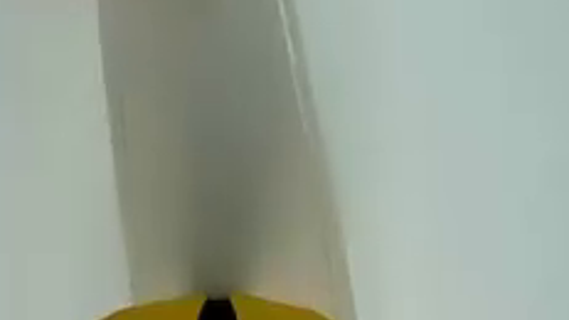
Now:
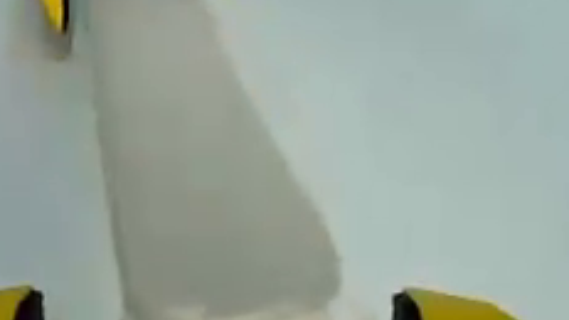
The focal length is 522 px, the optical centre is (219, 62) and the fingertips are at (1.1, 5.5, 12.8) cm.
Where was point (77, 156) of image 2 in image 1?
[86, 88]
